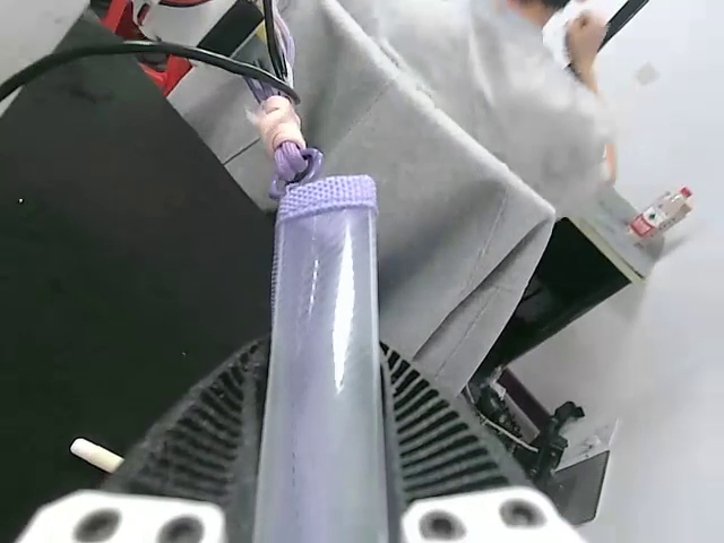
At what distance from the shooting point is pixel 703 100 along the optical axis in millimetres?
1627

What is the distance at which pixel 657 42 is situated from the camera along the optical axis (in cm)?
167.4

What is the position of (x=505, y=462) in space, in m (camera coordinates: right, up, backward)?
(0.027, -0.035, -0.092)

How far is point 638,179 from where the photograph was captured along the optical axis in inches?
69.68

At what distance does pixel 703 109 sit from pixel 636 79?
22.9cm

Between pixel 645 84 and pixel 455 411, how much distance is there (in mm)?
1979

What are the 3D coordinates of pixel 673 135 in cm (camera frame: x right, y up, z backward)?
(104.6, 43.1, -169.2)

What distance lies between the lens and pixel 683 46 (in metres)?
1.64

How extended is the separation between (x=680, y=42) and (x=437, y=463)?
2.00 m

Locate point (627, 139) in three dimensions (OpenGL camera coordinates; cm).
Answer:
(93.9, 43.7, -178.0)

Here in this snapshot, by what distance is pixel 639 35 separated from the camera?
66.97 inches

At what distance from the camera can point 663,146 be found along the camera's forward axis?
1712mm

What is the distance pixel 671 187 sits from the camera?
66.87 inches

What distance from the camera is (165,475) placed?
86mm

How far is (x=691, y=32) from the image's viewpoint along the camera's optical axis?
63.52 inches
